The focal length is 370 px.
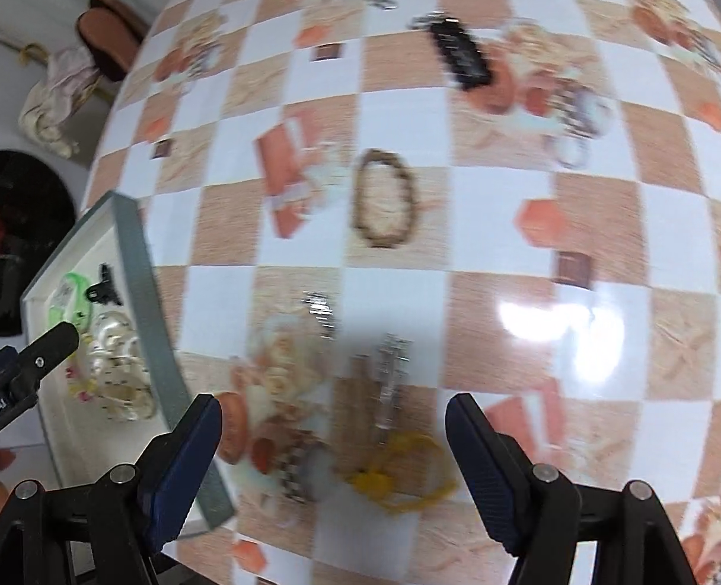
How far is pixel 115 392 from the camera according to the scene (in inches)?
8.77

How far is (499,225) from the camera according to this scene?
0.200 metres

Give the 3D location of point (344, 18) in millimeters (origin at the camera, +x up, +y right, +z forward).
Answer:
(245, -9, 258)

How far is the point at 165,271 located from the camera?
10.53 inches

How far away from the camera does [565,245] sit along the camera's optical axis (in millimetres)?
187

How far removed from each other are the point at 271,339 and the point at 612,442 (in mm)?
223

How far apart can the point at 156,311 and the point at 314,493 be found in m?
0.181

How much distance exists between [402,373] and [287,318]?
0.081 meters

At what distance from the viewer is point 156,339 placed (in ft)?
0.782

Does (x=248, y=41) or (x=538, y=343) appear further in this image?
(x=248, y=41)

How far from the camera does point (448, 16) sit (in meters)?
0.229

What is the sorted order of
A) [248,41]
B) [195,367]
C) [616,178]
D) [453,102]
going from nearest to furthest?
[616,178], [453,102], [195,367], [248,41]

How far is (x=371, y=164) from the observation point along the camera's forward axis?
9.00 inches

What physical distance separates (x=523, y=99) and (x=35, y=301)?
20.79 inches

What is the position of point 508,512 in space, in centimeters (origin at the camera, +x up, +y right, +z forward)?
(-4.8, 3.4, 6.5)

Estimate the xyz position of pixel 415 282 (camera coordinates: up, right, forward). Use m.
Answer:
(0.006, 0.032, 0.209)

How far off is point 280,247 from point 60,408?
32.1 cm

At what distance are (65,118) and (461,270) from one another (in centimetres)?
90.4

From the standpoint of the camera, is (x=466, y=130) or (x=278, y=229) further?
(x=278, y=229)

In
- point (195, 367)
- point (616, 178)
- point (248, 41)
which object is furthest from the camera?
point (248, 41)

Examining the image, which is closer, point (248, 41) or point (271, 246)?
point (271, 246)

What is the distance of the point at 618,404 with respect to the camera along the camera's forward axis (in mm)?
164

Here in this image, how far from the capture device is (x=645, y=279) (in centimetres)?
16.8
